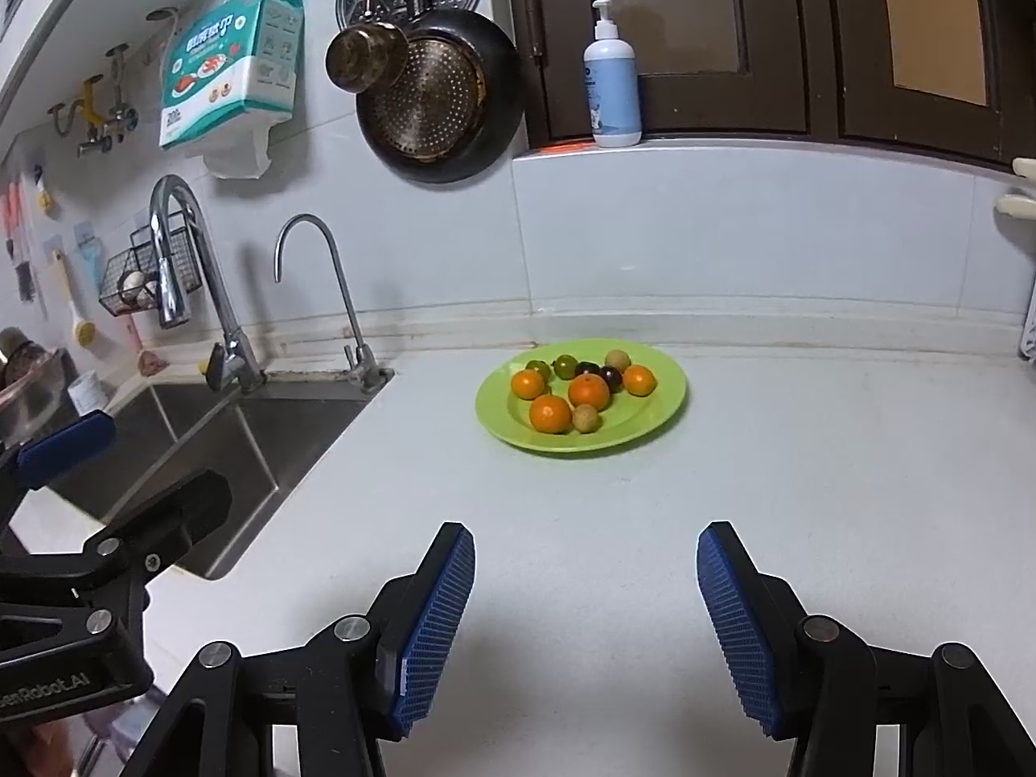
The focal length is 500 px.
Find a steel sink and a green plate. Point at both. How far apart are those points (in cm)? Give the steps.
Steel sink: pixel (216, 441), depth ≈ 56.4 cm
Green plate: pixel (659, 409), depth ≈ 47.0 cm
Gap across the image ≈ 59.9 cm
Depth gap = 56.4 − 47.0 = 9.4 cm
Total distance = √(gap across the image² + depth gap²) = √(59.9² + 9.4²) = 60.6 cm
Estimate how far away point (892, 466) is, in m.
0.379
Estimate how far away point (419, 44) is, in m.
0.430
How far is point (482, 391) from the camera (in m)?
0.527
